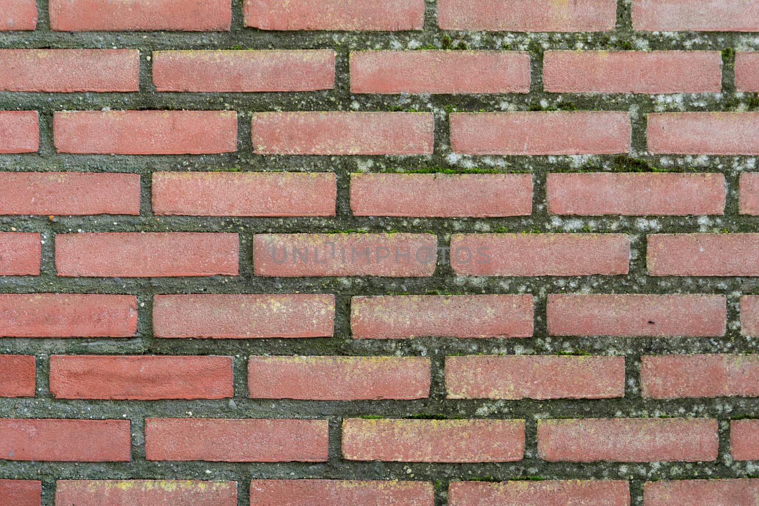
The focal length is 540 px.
How long is the weathered brick @ x=442, y=317 please in centimetres?
approximately 20.9 cm
I'm curious how long the red brick @ x=344, y=255 is. (in centimetres)
approximately 21.1 cm
Quick one: depth of the weathered brick @ x=442, y=317 in centimetres?
approximately 62.7 cm
